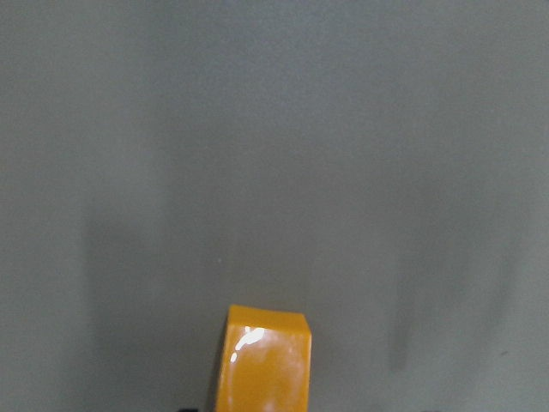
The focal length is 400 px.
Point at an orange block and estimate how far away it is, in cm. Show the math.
Position in the image: (266, 360)
Endpoints: (222, 358), (309, 364)
Size in pixels = √((309 − 222)² + (364 − 358)²) = 87 px
True size ≈ 3.2 cm
Depth = focal length × true size / size in pixels = 400 × 3.2 / 87 = 14.7 cm
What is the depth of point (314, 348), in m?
0.171
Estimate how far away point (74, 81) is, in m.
0.149
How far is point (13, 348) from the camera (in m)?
0.158
